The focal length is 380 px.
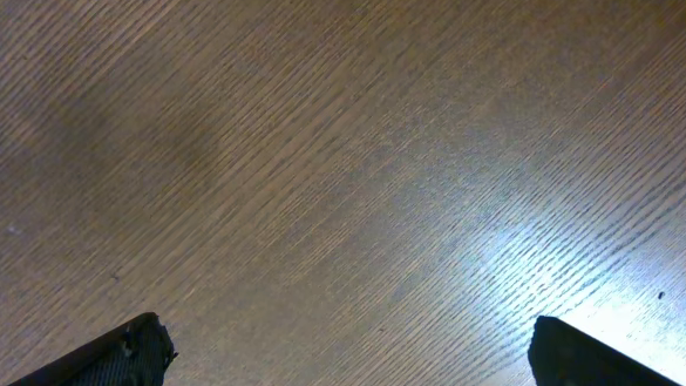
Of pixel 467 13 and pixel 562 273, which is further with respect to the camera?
pixel 562 273

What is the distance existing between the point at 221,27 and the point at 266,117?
47mm

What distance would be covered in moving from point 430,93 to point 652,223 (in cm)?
15.7

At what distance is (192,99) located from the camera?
0.604ft

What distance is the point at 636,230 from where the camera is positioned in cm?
22.2

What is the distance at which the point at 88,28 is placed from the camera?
0.17m

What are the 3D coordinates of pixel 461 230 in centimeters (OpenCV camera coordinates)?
(6.5, 2.1, 20.9)

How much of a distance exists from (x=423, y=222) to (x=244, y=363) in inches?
4.82

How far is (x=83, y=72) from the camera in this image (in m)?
0.18

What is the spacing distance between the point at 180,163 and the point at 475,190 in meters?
0.15

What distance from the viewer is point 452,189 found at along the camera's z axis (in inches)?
8.07

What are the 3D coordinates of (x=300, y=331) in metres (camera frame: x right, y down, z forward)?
(-0.023, 0.075, 0.205)

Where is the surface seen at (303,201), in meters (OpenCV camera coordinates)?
(-0.020, 0.004, 0.196)

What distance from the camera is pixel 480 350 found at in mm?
219

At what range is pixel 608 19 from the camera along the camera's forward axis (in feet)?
0.67

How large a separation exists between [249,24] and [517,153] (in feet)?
0.51

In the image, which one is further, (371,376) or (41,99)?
(371,376)

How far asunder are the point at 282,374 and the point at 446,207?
0.13 meters

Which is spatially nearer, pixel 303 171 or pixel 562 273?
pixel 303 171

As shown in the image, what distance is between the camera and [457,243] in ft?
0.69

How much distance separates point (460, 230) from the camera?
208 millimetres
